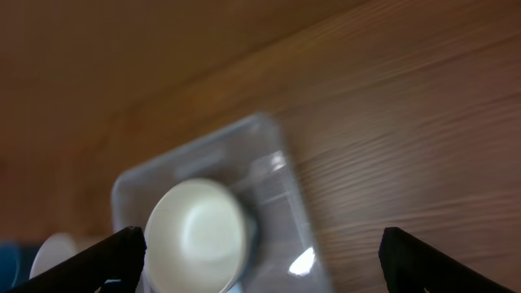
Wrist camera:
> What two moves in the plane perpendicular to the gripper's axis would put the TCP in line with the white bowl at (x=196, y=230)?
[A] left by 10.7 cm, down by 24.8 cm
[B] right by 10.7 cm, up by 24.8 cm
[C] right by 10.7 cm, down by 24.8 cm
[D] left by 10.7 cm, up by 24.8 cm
A
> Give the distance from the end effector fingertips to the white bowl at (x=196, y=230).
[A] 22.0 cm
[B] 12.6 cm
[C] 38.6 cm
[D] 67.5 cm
C
